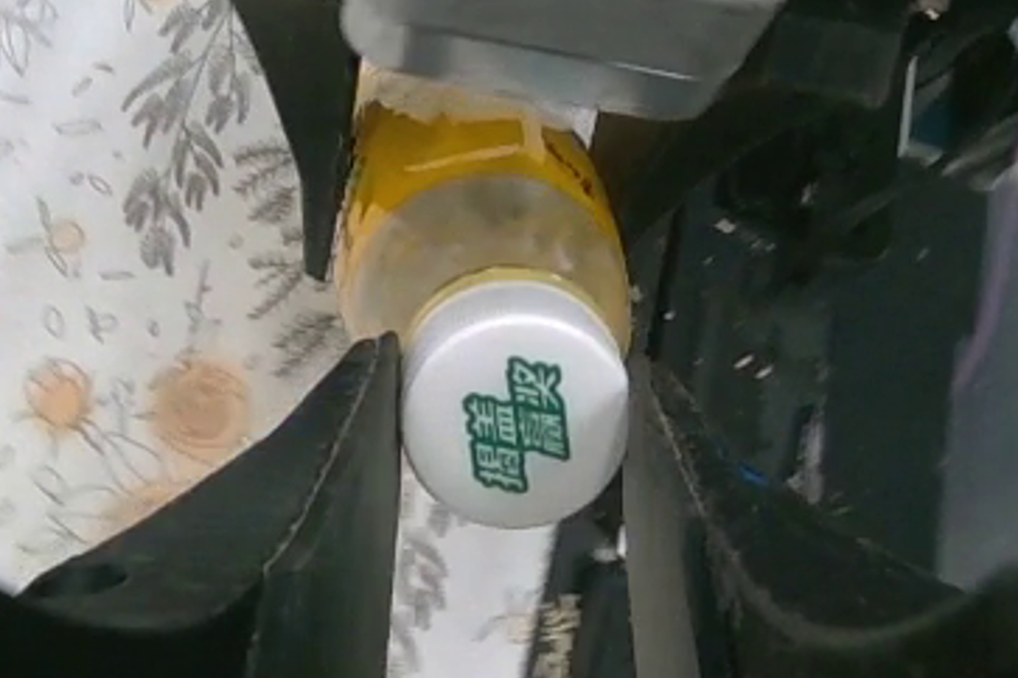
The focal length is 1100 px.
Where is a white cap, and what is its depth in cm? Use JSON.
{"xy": [514, 396], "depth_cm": 14.0}
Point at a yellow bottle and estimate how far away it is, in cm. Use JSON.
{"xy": [478, 242], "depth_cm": 16.7}
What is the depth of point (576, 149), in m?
0.209
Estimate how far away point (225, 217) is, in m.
0.339
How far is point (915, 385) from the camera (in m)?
0.405
